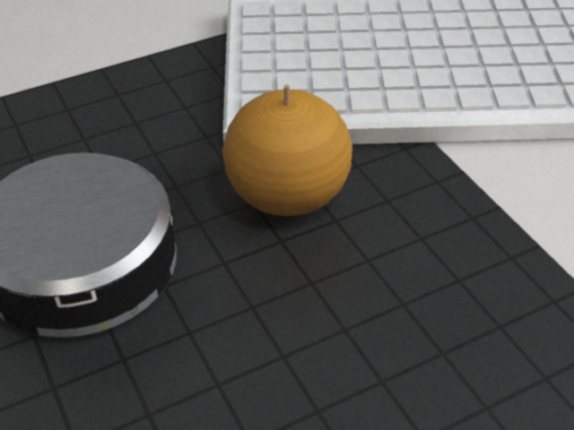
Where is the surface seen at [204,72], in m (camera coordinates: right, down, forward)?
(-0.048, -0.083, 0.480)

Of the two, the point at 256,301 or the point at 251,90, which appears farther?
the point at 251,90

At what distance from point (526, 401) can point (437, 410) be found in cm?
3.5

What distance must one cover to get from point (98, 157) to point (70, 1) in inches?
8.29

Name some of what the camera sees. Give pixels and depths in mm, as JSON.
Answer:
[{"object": "can", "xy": [82, 245], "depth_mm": 333}]

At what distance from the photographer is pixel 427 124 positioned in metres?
0.42

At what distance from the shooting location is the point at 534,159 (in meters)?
0.42

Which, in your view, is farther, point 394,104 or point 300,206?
point 394,104

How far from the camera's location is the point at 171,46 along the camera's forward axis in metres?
0.50

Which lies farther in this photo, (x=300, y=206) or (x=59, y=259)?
(x=300, y=206)

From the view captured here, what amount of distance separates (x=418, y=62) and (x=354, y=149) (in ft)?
0.22

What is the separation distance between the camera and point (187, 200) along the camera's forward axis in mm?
402

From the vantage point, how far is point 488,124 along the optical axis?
423mm

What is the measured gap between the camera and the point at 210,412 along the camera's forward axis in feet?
1.04

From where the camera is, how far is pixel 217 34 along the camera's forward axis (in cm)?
50.9

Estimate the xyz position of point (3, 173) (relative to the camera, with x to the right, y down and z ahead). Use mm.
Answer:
(-144, -21, 418)

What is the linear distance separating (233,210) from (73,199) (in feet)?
0.26

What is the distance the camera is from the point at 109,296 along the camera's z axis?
0.33 metres
